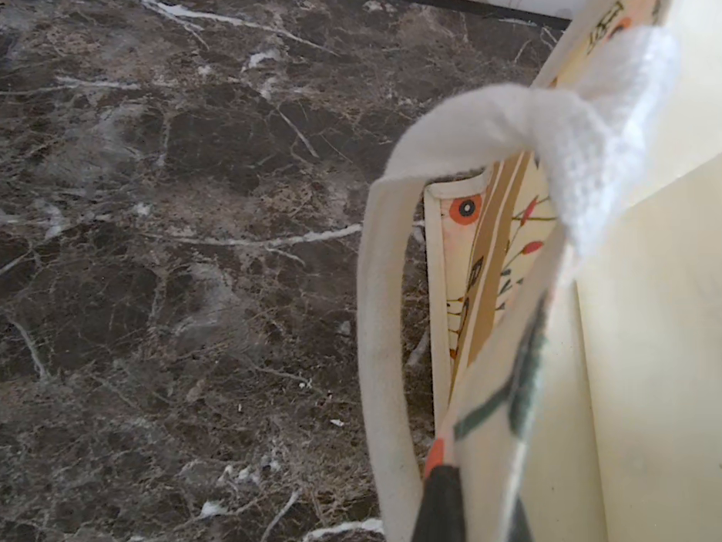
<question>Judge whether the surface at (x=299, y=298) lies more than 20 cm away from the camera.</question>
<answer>yes</answer>
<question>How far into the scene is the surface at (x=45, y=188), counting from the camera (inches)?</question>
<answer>approx. 13.5 in</answer>
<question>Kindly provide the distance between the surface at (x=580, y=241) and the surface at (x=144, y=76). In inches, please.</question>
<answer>approx. 14.7 in</answer>
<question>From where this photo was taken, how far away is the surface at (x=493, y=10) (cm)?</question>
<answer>approx. 44.6 cm</answer>
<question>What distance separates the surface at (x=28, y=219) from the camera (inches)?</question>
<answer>approx. 13.2 in</answer>
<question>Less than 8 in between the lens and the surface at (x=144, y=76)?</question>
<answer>no</answer>
